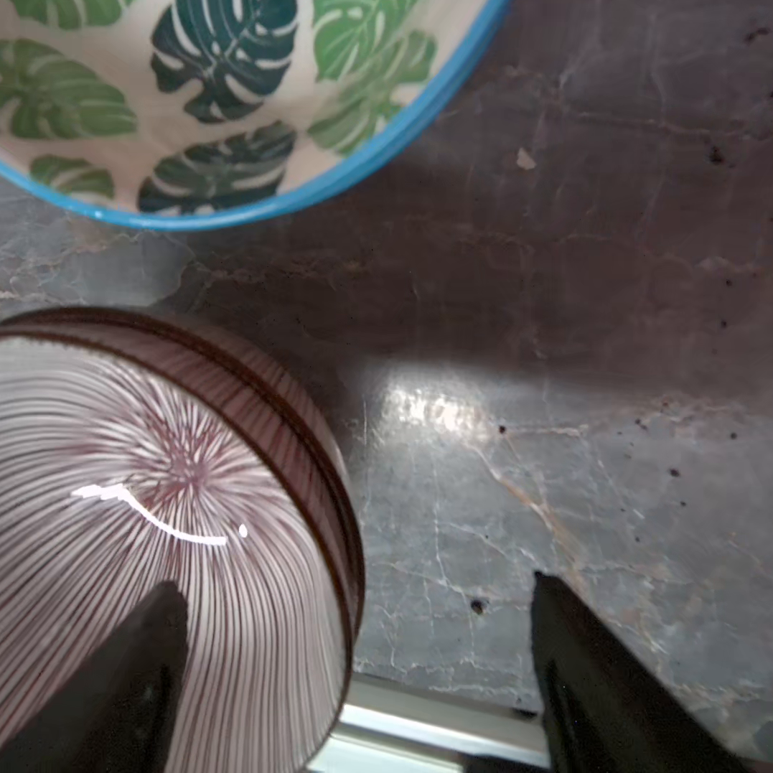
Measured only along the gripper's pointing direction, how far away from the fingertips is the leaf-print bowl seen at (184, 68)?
6.9 centimeters
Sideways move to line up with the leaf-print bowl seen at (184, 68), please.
left by 4.1 centimeters
